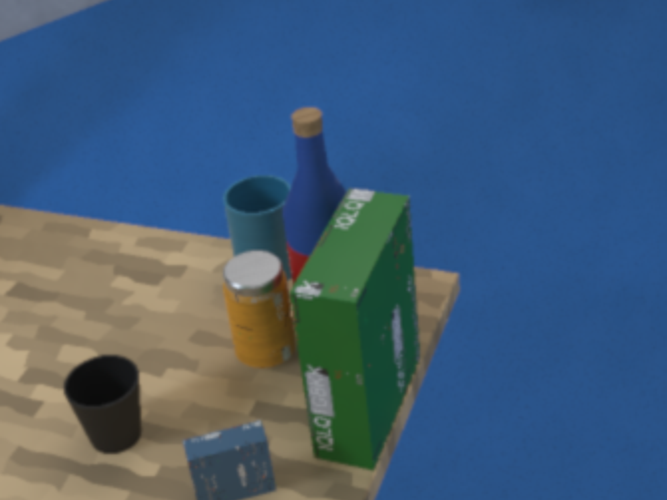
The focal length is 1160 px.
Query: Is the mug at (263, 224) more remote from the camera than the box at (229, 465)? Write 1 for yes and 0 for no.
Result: 1
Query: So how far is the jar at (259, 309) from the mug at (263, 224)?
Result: It comes to 0.15 metres.
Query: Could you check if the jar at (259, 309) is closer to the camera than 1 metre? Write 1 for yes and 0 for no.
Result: 0
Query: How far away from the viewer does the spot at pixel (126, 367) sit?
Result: 1.23 metres.
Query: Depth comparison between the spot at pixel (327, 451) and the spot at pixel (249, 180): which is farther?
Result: The spot at pixel (249, 180) is further away.
